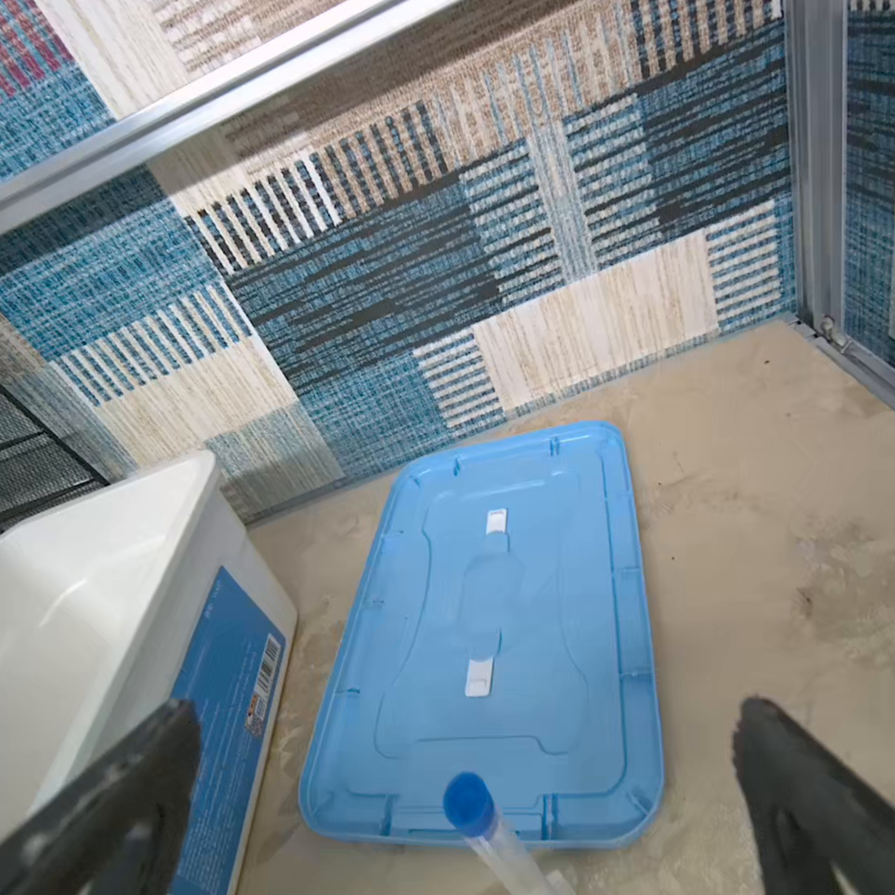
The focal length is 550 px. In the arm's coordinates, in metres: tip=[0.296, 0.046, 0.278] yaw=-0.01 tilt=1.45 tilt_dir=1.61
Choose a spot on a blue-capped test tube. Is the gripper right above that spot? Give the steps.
Blue-capped test tube: at (467, 795)
Going straight down, the gripper lands: below the picture
Error right in the picture ~ -0.041 m
Error up in the picture ~ 0.042 m
Picture right, in the arm's axes = (cos(yaw), sin(yaw)) = (cos(-0.01), sin(-0.01)) = (1.000, -0.010)
Picture up, in the arm's axes = (-sin(yaw), cos(yaw)) = (0.010, 1.000)
Move = error right * picture right + error up * picture up = -0.041 * (1.000, -0.010) + 0.042 * (0.010, 1.000) = (-0.041, 0.042) m
New position = tip + move = (0.296, 0.046) + (-0.041, 0.042) = (0.255, 0.088) m
Length of the move = sqrt((-0.041)**2 + 0.042**2) = 0.059 m
Lined up (within 0.02 m)? 0.059 >= 0.02, so no
